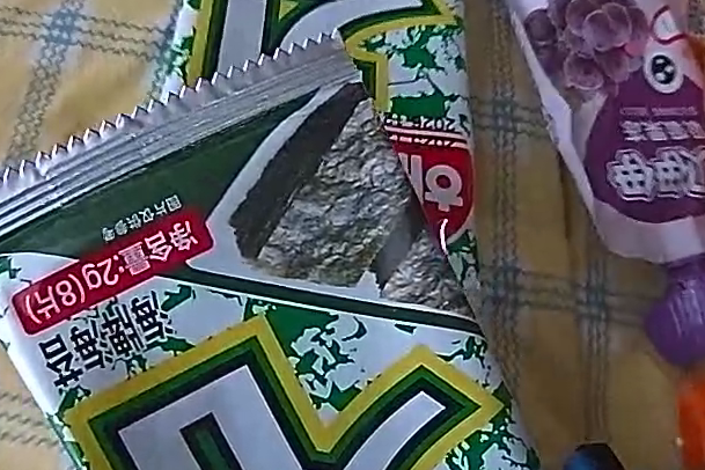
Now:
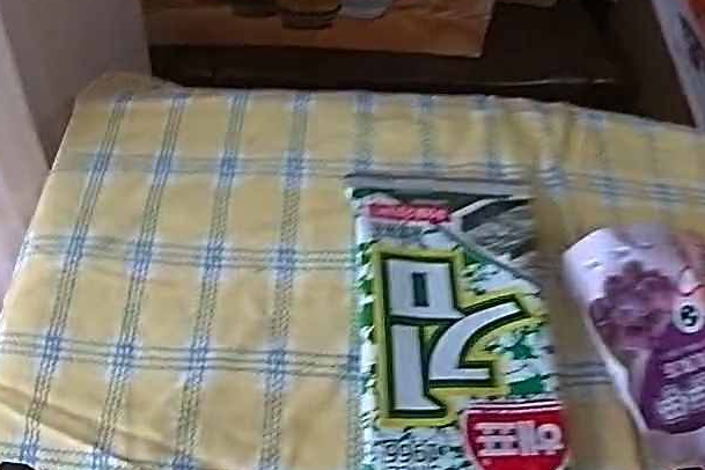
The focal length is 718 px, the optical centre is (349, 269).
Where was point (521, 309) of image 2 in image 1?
[426, 4]
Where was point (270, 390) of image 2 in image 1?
[43, 64]
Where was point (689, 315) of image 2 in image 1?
[663, 69]
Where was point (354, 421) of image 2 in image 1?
hidden
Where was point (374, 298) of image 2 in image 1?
out of view
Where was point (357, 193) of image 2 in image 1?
out of view
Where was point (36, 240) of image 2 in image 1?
out of view
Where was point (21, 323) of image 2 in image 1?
out of view
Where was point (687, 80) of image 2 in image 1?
out of view
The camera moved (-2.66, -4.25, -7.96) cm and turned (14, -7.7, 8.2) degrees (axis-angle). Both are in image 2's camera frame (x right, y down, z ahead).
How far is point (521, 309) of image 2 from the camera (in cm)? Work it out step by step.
Same point in image 1: (426, 4)
Lens distortion: too large to triangulate
Depth: about 25.8 cm
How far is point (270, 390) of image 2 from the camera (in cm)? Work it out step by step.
Same point in image 1: (43, 64)
Lens distortion: too large to triangulate
Depth: about 25.1 cm
